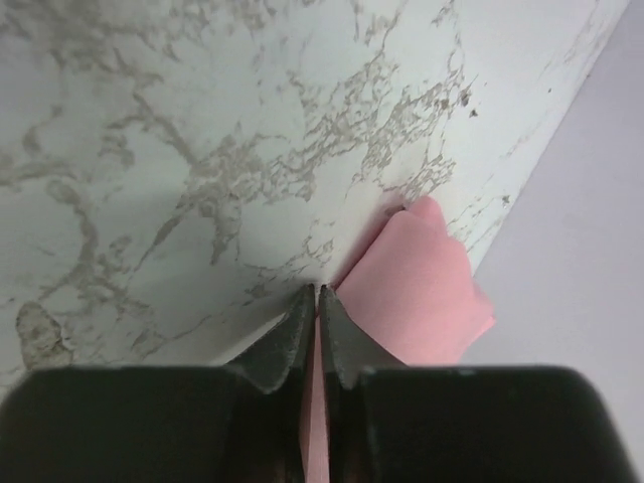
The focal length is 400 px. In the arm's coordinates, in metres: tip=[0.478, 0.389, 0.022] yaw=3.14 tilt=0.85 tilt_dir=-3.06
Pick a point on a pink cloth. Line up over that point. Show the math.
Pink cloth: at (410, 292)
Going straight down, the gripper lands at: (306, 291)
Gap right in the picture ≈ 0.029 m
Gap up in the picture ≈ -0.005 m
Picture right, in the arm's axes = (cos(yaw), sin(yaw)) = (cos(3.14), sin(3.14)) = (-1.000, 0.002)
Picture up, in the arm's axes = (-sin(yaw), cos(yaw)) = (-0.002, -1.000)
Move = gap right * picture right + gap up * picture up = 0.029 * (-1.000, 0.002) + (-0.005) * (-0.002, -1.000) = (-0.029, 0.005) m
Goal = tip + move = (0.478, 0.389) + (-0.029, 0.005) = (0.449, 0.394) m
Distance to move = sqrt((-0.029)^2 + 0.005^2) = 0.029 m
Lined up already (within 0.02 m)? 0.029 >= 0.02, so no
